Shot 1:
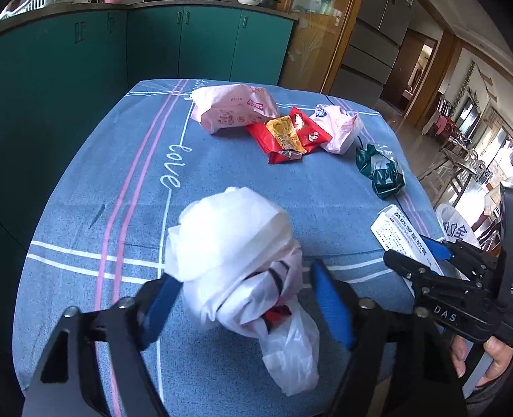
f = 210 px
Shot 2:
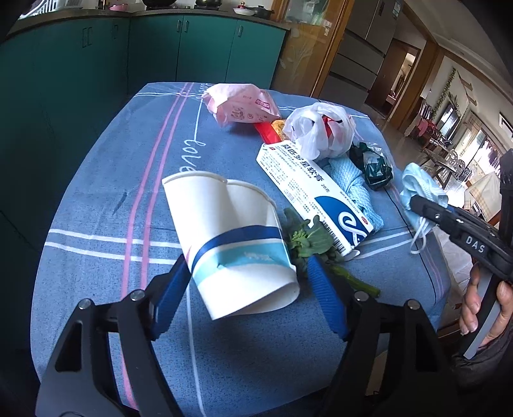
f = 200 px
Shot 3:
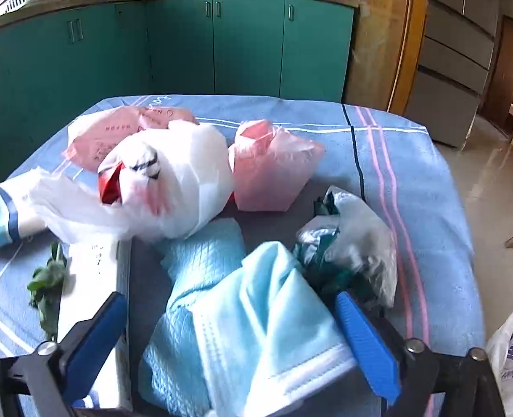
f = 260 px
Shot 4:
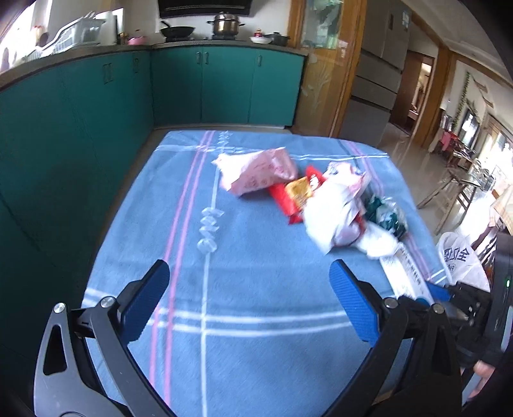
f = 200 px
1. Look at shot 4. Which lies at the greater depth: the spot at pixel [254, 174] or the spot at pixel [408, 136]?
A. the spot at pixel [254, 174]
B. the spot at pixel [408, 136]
B
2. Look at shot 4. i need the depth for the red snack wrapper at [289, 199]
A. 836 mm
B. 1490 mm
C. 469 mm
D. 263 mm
D
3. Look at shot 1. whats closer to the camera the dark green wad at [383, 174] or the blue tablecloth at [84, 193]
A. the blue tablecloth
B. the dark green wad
A
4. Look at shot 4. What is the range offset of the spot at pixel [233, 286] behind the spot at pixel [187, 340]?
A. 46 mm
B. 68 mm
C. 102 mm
A
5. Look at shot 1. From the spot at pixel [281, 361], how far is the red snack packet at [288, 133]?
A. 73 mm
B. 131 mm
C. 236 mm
C
